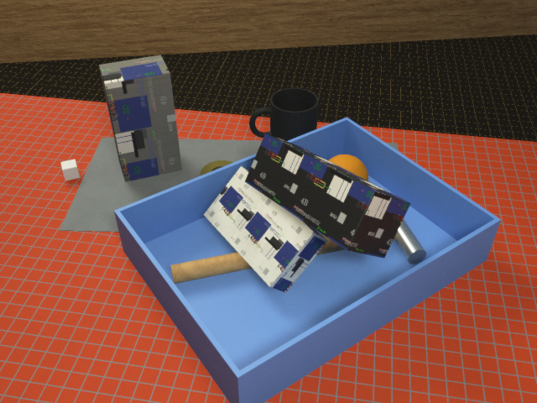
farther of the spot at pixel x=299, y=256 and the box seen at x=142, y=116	box seen at x=142, y=116
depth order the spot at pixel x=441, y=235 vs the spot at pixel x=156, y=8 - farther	spot at pixel x=156, y=8
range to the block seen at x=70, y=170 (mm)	895
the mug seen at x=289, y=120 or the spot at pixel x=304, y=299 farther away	mug seen at x=289, y=120
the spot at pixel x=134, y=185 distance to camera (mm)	895
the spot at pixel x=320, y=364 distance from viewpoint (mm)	643
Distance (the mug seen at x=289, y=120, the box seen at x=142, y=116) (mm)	235
